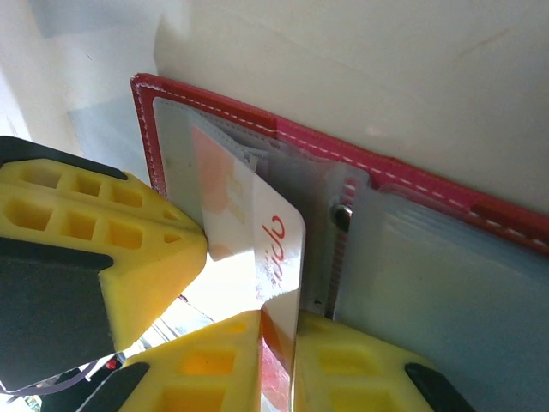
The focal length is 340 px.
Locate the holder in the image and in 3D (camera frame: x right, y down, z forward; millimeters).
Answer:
(404, 184), at (23, -4, 58)

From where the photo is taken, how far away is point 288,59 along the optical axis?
0.215ft

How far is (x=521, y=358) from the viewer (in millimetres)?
57

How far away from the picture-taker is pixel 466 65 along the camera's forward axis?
0.149 ft

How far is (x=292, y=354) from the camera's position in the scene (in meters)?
0.081

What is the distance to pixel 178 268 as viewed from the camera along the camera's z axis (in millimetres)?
105

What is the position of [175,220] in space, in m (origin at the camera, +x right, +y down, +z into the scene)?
(-0.033, 0.005, 0.114)

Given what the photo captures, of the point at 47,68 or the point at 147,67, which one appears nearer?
the point at 147,67

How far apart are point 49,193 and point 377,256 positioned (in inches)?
3.52

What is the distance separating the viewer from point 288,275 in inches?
2.97

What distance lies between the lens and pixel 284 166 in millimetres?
75

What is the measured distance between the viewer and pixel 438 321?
0.065m

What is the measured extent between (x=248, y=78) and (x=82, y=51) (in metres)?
0.096

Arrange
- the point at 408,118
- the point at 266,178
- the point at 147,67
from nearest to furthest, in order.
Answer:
the point at 408,118
the point at 266,178
the point at 147,67

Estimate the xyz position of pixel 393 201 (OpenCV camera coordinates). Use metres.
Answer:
(0.022, -0.001, 0.060)

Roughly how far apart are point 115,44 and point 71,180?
0.047 metres

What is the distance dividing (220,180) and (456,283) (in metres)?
0.059

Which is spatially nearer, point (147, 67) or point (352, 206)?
point (352, 206)
